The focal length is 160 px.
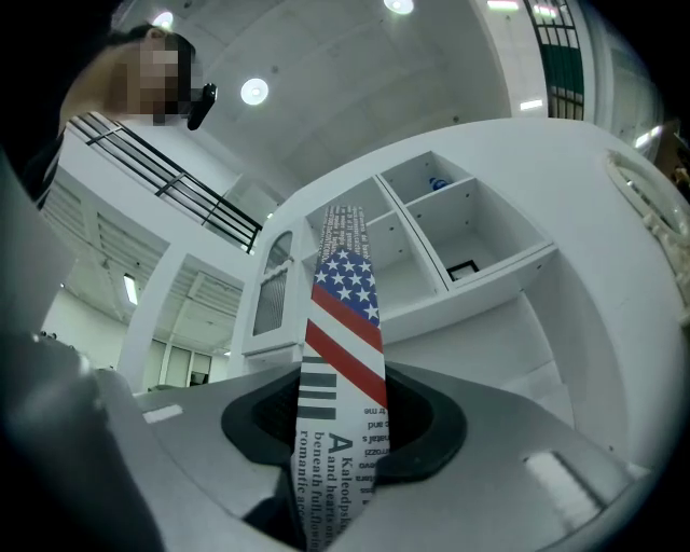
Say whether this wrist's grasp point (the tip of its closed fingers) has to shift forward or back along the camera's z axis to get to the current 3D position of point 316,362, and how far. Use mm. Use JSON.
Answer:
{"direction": "back", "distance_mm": 27}

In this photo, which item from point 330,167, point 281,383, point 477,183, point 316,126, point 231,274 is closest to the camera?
point 281,383

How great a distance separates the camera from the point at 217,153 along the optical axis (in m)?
2.375

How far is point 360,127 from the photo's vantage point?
2.999 meters

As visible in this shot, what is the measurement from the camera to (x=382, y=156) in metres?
1.372

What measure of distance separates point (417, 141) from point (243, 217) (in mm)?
2756

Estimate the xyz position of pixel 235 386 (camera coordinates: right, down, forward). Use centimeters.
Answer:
(-5.1, 5.1, 6.0)

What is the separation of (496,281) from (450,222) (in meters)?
0.343

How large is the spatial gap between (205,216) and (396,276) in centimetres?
280.5

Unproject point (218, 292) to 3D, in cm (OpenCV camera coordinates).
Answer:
(-203.6, 24.7, 223.3)

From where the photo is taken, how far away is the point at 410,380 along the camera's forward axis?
7.1 cm

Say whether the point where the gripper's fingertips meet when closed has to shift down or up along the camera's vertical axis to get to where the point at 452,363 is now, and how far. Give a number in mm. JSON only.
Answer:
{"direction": "down", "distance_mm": 214}

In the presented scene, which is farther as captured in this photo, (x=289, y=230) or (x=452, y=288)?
(x=289, y=230)

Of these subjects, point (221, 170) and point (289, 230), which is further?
point (221, 170)

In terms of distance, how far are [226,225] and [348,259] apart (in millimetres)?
2958

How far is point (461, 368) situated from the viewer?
39.3 centimetres

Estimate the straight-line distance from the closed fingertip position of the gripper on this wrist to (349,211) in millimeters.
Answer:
120

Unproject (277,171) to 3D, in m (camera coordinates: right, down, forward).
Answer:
(-1.688, -2.650, 3.504)

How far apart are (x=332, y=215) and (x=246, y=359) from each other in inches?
25.35

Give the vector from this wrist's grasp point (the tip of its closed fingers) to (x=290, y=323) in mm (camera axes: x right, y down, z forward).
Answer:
(-156, 87, 359)

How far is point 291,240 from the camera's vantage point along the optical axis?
72.1cm

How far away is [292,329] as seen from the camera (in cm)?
45.0

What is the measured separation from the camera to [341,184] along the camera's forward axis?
4.957ft

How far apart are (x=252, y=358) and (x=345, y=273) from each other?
1.977 ft

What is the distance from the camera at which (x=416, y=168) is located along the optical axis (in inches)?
24.91

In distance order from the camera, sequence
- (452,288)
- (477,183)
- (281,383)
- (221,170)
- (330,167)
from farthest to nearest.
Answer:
(330,167) → (221,170) → (477,183) → (452,288) → (281,383)

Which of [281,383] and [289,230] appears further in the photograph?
[289,230]
